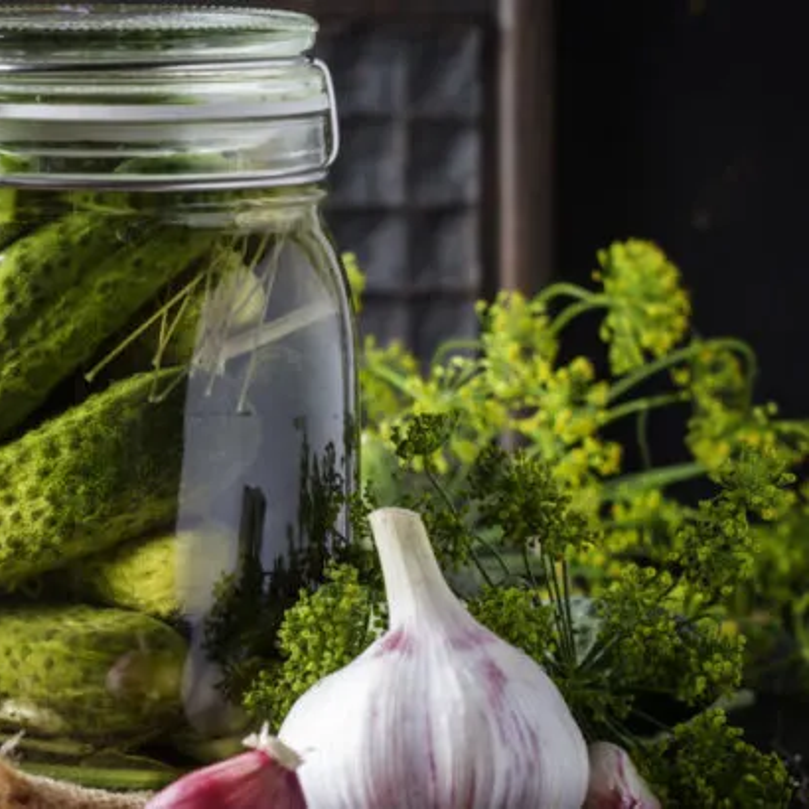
1. Of the yellow dill blossom @ x=640, y=302 and the green cucumber in jar @ x=24, y=504, which sits deeper in the scene? Format: JSON
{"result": "yellow dill blossom"}
2. Find the distance between the green cucumber in jar @ x=24, y=504 and the yellow dill blossom @ x=640, y=302. (Unit: cm) Format: JSON
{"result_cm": 25.0}
